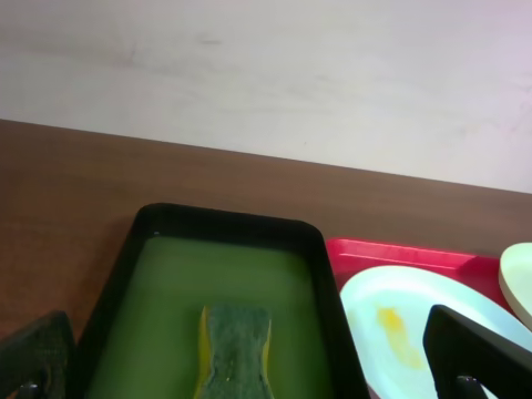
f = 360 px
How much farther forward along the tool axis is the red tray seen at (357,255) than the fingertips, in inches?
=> Looks like 10.8 inches.
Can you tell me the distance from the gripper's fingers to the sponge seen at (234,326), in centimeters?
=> 18.0 centimeters from the fingertips.
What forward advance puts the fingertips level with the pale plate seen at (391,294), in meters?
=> The pale plate seen at (391,294) is 0.213 meters ahead.
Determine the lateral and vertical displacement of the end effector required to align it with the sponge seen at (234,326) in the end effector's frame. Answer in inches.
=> To center the sponge seen at (234,326) on the tool axis, the gripper moves 0.5 inches left and 5.0 inches down.
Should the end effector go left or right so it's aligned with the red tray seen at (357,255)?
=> I'd say right.
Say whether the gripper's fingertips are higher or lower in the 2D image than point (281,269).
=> The gripper's fingertips are lower in the 2D image.
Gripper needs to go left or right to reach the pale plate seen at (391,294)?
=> It's right for the pale plate seen at (391,294).
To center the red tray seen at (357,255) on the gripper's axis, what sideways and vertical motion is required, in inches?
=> In the tool frame, pointing the fingers straight at the red tray seen at (357,255) calls for a shift of 4.8 inches right and 6.6 inches down.
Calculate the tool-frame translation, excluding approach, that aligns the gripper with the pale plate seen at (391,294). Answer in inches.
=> The alignment correction needed for the pale plate seen at (391,294) in the gripper's own frame is 5.6 inches right and 6.8 inches down.
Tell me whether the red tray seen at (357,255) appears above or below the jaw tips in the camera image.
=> In the camera image, the red tray seen at (357,255) is above the jaw tips.
